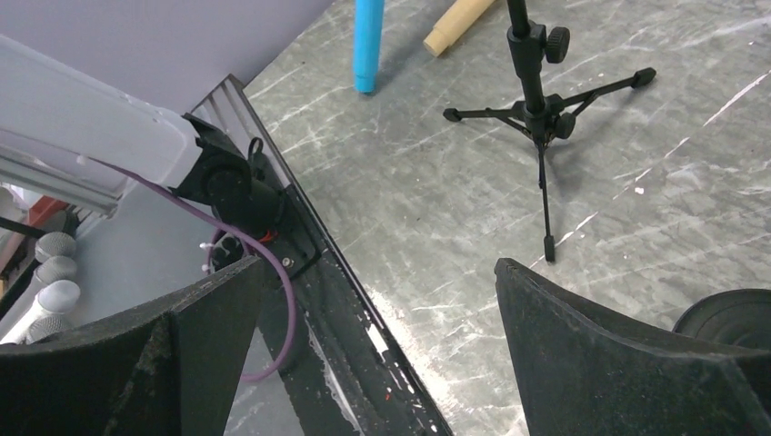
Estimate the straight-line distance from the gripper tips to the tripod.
~241 mm.
